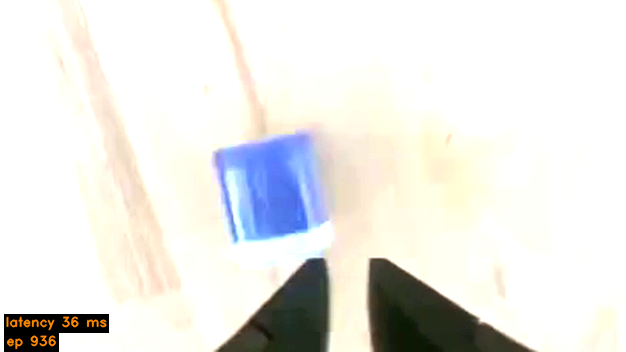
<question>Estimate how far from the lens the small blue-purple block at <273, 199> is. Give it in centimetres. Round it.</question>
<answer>13 centimeters</answer>
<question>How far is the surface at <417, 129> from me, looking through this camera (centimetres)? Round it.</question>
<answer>16 centimeters</answer>
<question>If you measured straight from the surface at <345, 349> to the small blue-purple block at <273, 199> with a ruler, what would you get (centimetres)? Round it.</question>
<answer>7 centimeters</answer>
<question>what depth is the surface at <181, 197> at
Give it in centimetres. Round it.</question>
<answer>17 centimeters</answer>
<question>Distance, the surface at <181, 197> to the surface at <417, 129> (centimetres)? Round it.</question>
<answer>8 centimeters</answer>
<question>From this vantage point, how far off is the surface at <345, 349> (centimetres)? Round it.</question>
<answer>17 centimeters</answer>
